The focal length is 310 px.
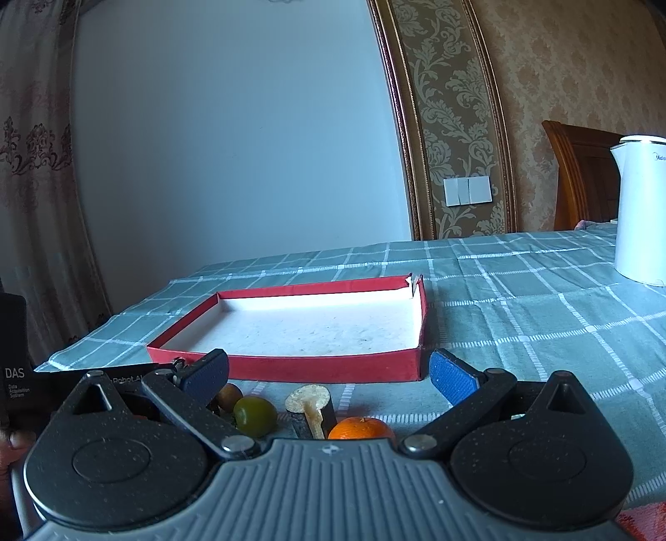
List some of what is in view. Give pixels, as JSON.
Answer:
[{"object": "kettle", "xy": [639, 208]}]

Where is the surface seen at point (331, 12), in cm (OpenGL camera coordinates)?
(0.6, 93.7, -80.4)

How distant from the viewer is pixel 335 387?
0.275 metres

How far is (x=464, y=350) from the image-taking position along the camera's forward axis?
288mm

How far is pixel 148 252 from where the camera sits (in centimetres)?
103.6

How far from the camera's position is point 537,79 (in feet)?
2.804

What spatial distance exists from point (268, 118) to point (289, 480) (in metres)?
1.063

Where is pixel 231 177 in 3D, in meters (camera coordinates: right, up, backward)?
(-0.331, 0.337, -0.979)

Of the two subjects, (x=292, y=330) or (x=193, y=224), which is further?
(x=193, y=224)

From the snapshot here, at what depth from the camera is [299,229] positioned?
1.026 m

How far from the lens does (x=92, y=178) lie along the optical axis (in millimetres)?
933

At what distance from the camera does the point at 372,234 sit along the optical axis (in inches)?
40.53

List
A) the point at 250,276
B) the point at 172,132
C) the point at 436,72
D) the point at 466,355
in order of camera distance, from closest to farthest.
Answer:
the point at 466,355, the point at 250,276, the point at 436,72, the point at 172,132

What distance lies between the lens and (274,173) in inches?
38.43

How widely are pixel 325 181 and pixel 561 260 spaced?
2.427 feet

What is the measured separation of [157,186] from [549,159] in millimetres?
1503

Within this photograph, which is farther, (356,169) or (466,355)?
(356,169)

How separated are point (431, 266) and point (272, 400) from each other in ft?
1.298
